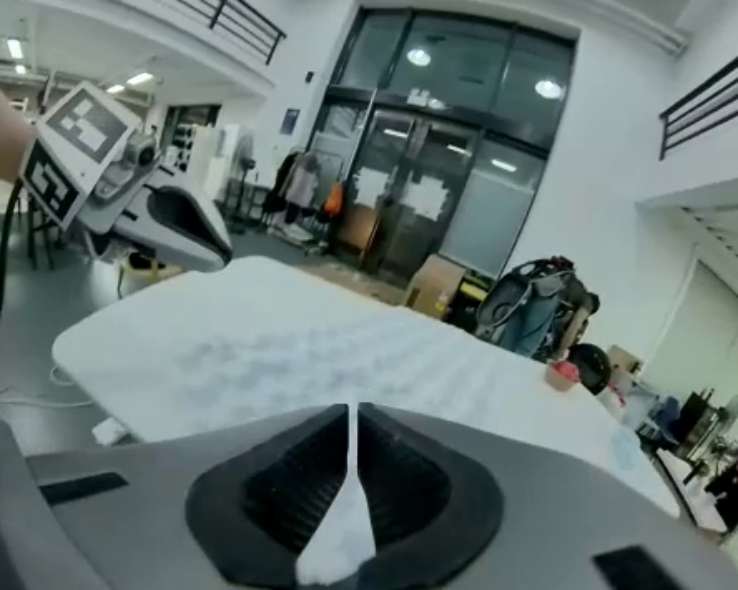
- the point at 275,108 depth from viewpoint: 367 cm
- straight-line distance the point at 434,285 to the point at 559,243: 169 cm
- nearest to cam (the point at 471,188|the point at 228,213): the point at 471,188
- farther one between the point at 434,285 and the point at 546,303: the point at 434,285
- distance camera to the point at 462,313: 294 cm
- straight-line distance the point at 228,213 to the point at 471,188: 392 cm
